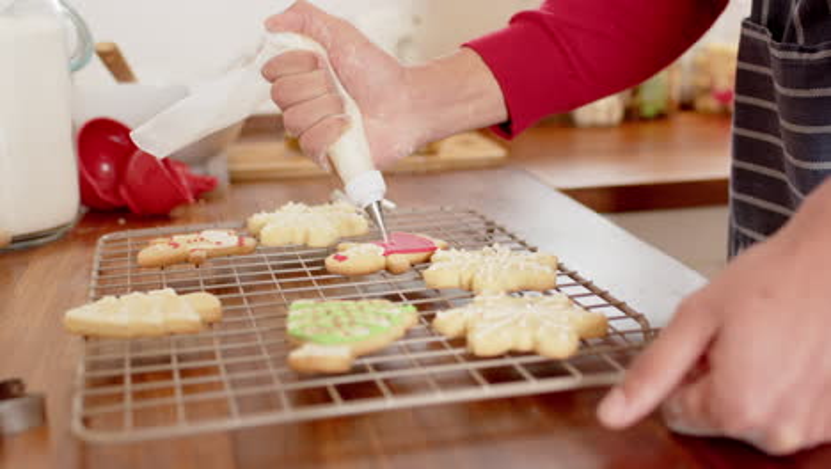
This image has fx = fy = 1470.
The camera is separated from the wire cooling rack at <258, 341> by 76.3 cm.
